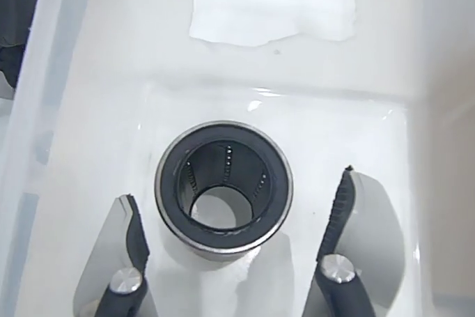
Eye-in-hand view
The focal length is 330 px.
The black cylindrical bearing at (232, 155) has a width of 52 mm.
